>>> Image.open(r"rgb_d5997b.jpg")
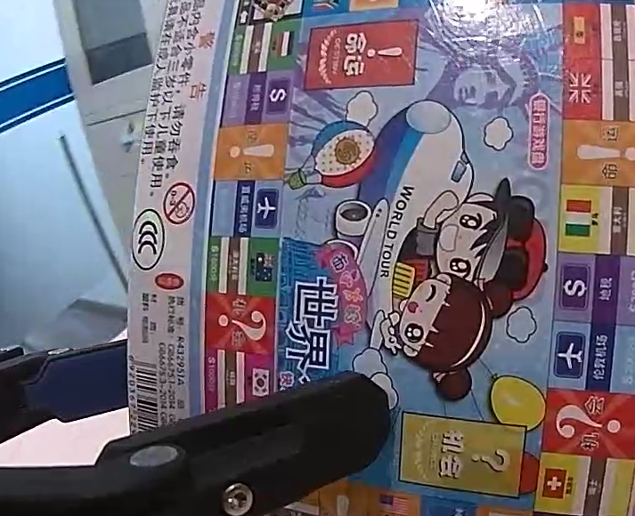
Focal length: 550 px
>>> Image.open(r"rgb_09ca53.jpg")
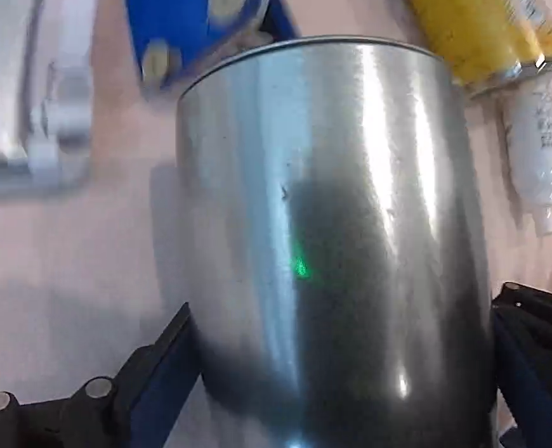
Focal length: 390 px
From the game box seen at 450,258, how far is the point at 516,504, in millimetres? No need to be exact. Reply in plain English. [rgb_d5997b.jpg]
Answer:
A straight line from the game box seen at 450,258 to the point at 516,504 would be 49 mm long.
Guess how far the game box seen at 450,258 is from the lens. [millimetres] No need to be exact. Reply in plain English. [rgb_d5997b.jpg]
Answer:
The range from the camera to the game box seen at 450,258 is 100 mm.
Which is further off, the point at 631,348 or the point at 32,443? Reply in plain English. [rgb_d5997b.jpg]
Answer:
Comparing the point at 631,348 with the point at 32,443, the object at greater depth is the point at 32,443.
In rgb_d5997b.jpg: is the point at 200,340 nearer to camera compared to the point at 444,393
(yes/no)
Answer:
No
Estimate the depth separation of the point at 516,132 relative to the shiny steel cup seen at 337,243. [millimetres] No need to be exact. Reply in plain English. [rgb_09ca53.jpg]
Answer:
From the camera, the point at 516,132 is more distant than the shiny steel cup seen at 337,243 by 146 mm.
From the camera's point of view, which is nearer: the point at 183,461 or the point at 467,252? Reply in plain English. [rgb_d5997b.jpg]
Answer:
Depth-wise, of the point at 183,461 and the point at 467,252, the nearer is the point at 183,461.
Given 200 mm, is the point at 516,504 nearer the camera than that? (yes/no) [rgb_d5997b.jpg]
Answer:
Yes
